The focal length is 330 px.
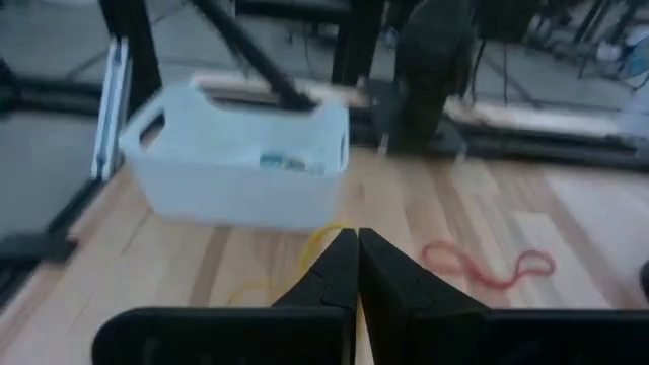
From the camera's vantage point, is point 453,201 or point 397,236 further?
point 453,201

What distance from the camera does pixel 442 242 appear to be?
334mm

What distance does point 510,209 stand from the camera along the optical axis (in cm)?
38.8

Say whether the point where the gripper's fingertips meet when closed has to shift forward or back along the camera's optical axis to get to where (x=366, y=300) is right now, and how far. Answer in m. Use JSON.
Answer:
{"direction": "back", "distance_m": 0.021}

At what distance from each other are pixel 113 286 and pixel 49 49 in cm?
319.5

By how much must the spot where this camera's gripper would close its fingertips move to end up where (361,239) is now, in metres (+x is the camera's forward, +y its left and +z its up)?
(-0.014, 0.000, 0.003)

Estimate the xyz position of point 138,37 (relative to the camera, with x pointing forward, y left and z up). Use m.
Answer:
(0.365, 0.210, 0.166)

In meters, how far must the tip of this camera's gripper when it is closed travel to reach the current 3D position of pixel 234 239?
0.223

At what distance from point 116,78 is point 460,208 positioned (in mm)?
414

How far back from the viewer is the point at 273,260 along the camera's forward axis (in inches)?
11.62

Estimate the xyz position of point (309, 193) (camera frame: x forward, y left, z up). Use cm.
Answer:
(28.5, 1.4, -0.7)

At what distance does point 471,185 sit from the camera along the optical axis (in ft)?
1.364

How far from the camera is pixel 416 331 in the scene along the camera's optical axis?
0.182 ft

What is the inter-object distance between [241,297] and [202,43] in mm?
2676

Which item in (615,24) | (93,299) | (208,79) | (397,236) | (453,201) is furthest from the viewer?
(615,24)

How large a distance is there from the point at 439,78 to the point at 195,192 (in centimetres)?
29.3

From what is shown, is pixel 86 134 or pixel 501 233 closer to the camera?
pixel 501 233

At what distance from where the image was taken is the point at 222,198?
29.3 cm

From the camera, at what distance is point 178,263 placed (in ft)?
0.926

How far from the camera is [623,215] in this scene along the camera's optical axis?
40.2cm

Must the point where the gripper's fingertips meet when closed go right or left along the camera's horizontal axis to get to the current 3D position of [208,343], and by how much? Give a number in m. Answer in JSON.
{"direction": "left", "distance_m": 0.024}

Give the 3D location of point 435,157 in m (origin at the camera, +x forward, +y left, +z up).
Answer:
(0.451, -0.150, 0.038)

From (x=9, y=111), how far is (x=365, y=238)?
1.772 feet

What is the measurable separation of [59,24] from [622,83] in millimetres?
5584

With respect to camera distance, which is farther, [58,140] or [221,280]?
[58,140]

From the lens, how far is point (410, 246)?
32.6cm

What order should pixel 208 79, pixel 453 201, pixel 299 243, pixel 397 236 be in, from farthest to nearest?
pixel 208 79
pixel 453 201
pixel 397 236
pixel 299 243
